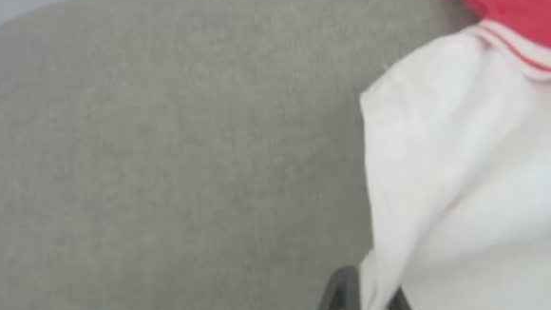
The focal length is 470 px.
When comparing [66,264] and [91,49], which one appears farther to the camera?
[91,49]

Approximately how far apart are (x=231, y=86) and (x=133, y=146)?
0.212 feet

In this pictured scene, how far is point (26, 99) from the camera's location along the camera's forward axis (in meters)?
0.327

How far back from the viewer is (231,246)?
0.786 ft

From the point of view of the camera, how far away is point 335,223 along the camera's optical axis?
9.03 inches

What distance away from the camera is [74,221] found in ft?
0.895

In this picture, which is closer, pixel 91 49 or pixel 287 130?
pixel 287 130

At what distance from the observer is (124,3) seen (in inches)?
13.63

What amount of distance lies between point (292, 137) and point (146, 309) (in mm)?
113

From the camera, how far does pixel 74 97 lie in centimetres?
31.6

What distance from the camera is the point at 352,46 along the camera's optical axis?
0.280m

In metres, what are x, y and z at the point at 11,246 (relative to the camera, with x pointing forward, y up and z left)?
(0.278, -0.051, 0.141)

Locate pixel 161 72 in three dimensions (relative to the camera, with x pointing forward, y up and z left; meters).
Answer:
(0.307, 0.048, 0.067)

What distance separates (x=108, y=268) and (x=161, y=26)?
15.7cm

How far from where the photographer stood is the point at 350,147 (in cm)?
24.7

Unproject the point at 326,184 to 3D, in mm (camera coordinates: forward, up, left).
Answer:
(241, -15, -26)

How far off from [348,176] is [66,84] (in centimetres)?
19.1

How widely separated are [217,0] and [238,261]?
17.6 cm

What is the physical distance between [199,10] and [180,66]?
4.4 cm

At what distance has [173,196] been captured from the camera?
262 millimetres
